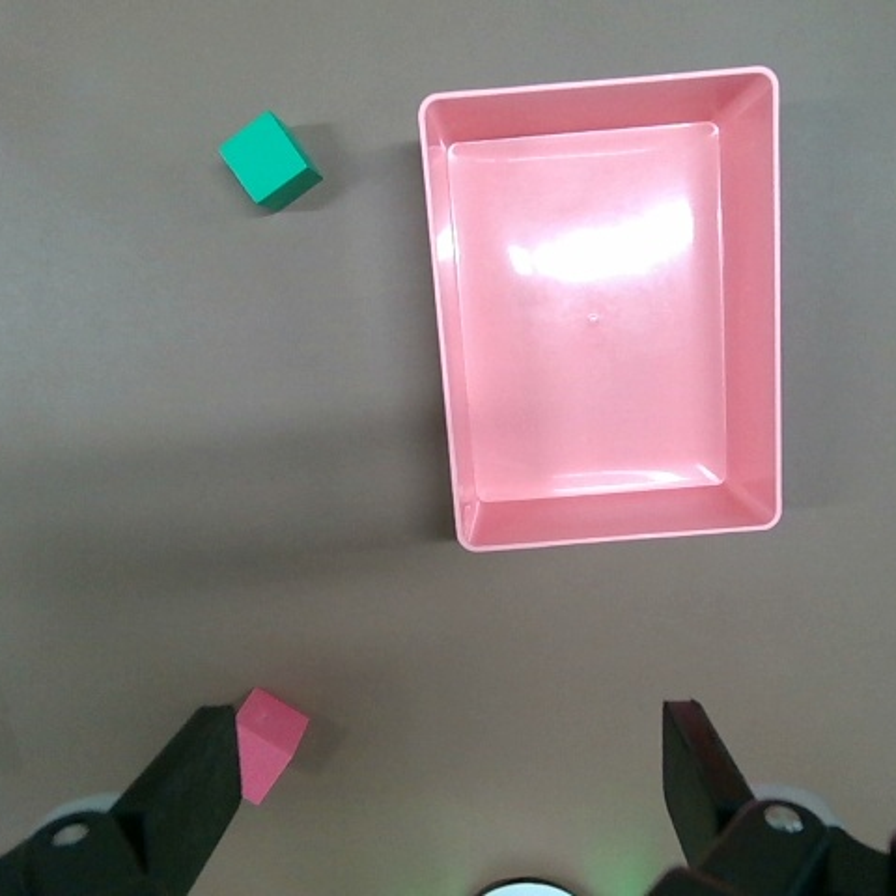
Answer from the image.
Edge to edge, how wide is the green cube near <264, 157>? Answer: Approx. 0.053 m
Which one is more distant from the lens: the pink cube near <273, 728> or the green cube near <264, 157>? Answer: The pink cube
